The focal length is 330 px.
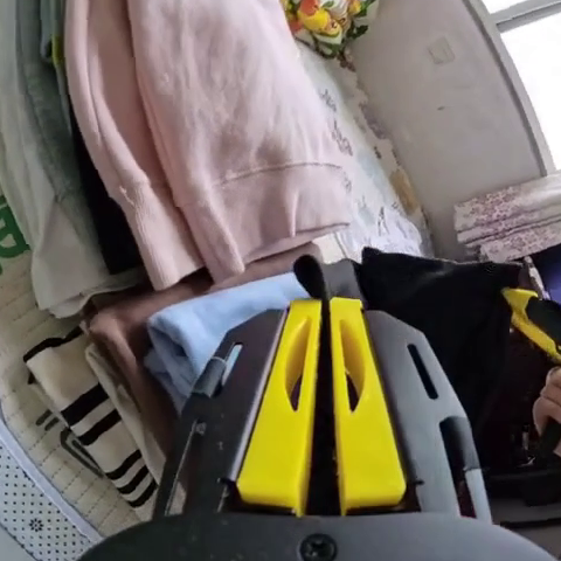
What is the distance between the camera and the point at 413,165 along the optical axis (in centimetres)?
120.0

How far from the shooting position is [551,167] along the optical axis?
36.90 inches

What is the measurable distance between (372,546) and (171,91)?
0.28 metres

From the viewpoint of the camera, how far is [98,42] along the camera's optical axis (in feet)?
0.65

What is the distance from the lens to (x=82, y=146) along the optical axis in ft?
0.74

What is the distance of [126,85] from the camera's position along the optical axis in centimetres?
21.6

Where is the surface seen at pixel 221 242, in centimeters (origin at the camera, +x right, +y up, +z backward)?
(-5.1, 3.3, -28.3)

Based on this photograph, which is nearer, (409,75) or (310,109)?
(310,109)

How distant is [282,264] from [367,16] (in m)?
1.21

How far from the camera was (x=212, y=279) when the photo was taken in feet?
0.95

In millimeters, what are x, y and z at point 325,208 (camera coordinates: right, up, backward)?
(49, 81, -360)

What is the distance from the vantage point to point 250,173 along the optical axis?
0.29 metres

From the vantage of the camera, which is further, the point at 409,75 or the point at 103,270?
the point at 409,75

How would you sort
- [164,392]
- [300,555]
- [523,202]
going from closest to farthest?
[300,555] < [164,392] < [523,202]

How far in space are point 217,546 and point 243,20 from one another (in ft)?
1.22

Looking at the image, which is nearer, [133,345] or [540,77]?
[133,345]

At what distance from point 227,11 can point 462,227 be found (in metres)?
1.08

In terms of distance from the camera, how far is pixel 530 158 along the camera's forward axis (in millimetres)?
963

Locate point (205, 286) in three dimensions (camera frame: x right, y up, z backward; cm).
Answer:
(-6.6, -0.5, -28.4)

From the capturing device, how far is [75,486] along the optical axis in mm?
209

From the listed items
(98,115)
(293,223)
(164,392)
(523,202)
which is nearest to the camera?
(98,115)

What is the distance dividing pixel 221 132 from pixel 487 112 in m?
1.21

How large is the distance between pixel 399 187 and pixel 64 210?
1088 mm
